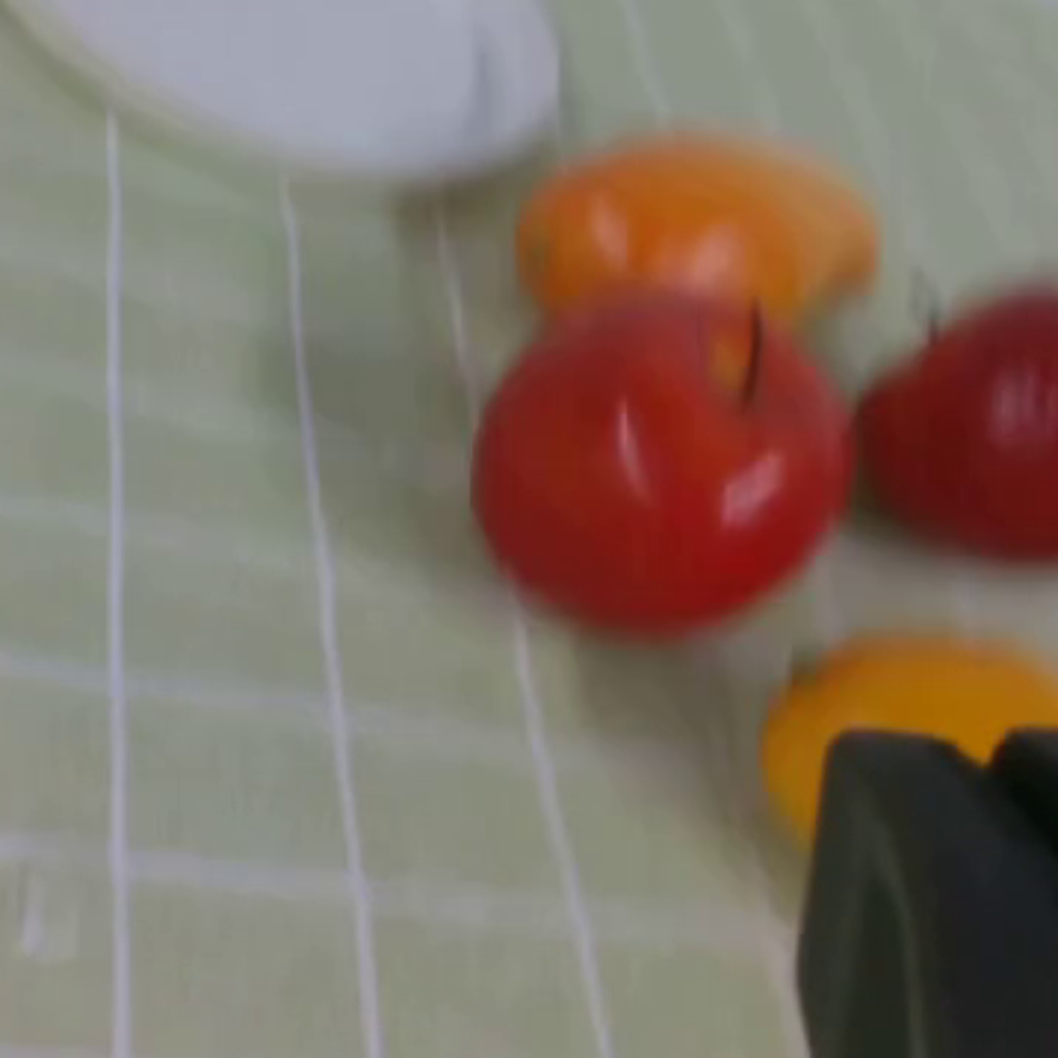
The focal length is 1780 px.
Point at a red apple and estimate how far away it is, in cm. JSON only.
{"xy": [666, 447], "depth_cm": 35.9}
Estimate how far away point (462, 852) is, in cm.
35.2
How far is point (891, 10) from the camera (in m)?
0.70
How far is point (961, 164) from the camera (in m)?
0.64
